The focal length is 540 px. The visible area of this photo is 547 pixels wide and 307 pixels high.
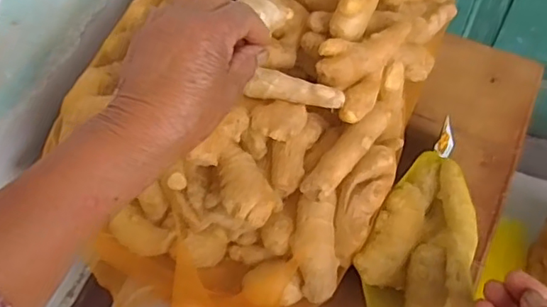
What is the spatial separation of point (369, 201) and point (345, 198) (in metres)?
0.020

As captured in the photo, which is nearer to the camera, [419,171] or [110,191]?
[110,191]

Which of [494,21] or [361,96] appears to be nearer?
[361,96]

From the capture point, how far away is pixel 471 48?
581mm

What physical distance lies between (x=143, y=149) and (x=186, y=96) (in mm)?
38

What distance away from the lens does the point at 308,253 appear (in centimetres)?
42.0

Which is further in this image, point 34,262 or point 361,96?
point 361,96

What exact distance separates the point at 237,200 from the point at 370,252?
0.112m

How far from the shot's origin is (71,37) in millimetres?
564

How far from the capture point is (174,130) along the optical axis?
1.024ft

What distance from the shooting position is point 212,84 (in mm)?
324

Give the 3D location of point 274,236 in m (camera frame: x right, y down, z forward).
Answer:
(0.001, 0.064, 0.437)

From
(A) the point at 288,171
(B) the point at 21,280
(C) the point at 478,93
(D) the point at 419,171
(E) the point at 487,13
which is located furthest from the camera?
(E) the point at 487,13

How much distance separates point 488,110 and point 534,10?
354mm

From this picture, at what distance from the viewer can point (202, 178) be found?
1.448ft

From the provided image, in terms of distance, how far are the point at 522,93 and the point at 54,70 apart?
483 millimetres

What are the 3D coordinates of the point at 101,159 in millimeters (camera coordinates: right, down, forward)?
(-93, 3, 301)

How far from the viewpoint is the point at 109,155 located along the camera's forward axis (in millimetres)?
302

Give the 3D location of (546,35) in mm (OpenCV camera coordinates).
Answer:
(430, -185, 821)

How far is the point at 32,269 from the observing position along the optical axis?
0.289 metres

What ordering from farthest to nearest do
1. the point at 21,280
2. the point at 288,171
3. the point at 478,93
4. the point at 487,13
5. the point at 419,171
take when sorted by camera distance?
the point at 487,13
the point at 478,93
the point at 419,171
the point at 288,171
the point at 21,280

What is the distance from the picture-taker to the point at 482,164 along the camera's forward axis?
0.511 m

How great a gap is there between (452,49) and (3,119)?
0.462 m
